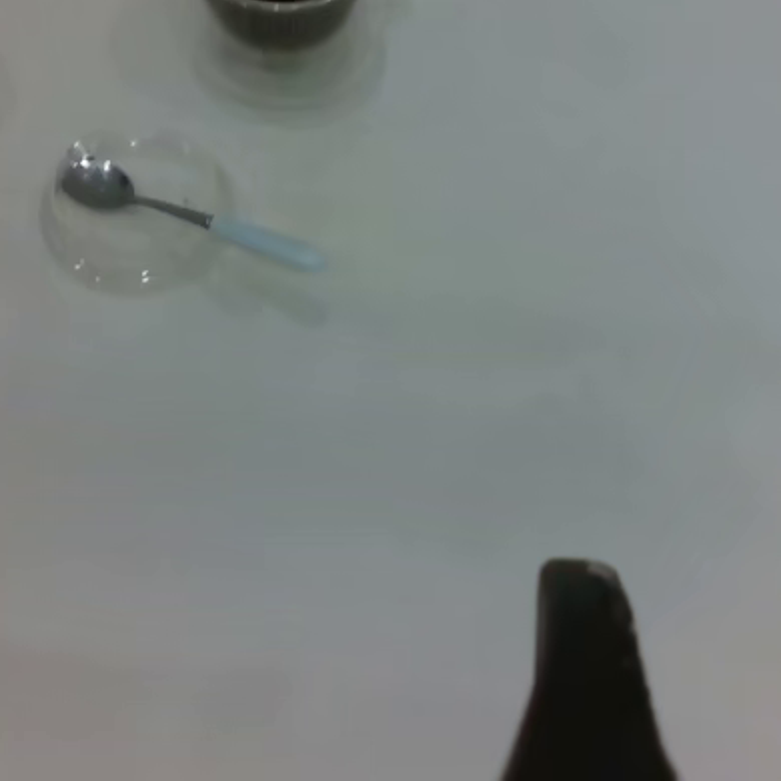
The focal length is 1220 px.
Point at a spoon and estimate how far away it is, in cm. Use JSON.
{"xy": [93, 181], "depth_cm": 57.4}
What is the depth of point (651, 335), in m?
0.55
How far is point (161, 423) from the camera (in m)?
0.51
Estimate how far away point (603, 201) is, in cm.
59.1
